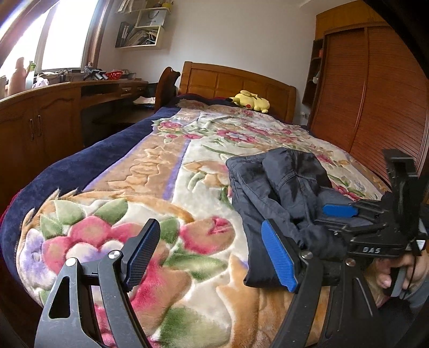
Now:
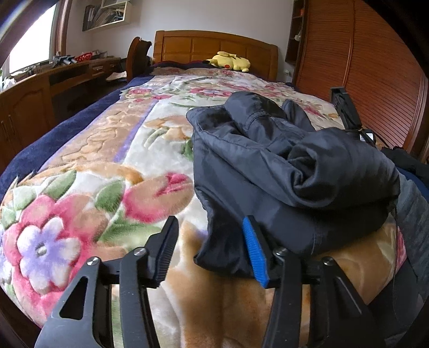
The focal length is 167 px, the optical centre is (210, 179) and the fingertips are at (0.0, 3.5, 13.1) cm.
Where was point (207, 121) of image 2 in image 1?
[247, 174]
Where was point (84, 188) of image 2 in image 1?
[141, 219]
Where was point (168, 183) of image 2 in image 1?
[215, 225]
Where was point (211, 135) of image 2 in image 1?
[253, 192]
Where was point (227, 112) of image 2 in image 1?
[262, 168]
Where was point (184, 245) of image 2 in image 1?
[232, 270]
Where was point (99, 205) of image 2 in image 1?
[160, 237]
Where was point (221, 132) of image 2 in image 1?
[260, 192]
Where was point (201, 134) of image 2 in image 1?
[244, 188]
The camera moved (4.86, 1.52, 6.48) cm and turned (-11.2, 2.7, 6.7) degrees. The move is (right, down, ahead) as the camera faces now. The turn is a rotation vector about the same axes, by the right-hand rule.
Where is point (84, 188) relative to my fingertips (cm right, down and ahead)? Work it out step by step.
Same point in image 1: (141, 219)
Lens distortion: too large to triangulate
Depth by eye ≈ 16.2 cm
Right of the camera ≈ -15.5 cm
Down from the camera ≈ 1.1 cm
From the fingertips = (right, down, depth) − fingertips = (-15.5, 1.1, 16.2) − (0.0, 3.5, 13.1) = (-15.5, -2.4, 3.1) cm
Between the fingers? no
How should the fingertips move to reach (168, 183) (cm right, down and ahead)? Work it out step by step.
Same point in image 1: (215, 225)
Lens distortion: small
Without the rotation = (215, 225) rotated by (11.2, -2.7, -6.7) degrees = (210, 191)
Disparity in x = 210 − 168 = 42 px
Pixels from centre = 210 − 210 = 0 px
Depth = (focal length × move right − pixels from centre × move ahead) / disparity = (167 × 4.86 − 0 × 6.48) / 42 = (811.62 − 0) / 42 = 811.62 / 42 = 19.3 cm
Right of the camera ≈ -5.0 cm
Down from the camera ≈ 0.5 cm
From the fingertips = (right, down, depth) − fingertips = (-5.0, 0.5, 19.3) − (0.0, 3.5, 13.1) = (-5.0, -3.0, 6.2) cm
Between the fingers? no
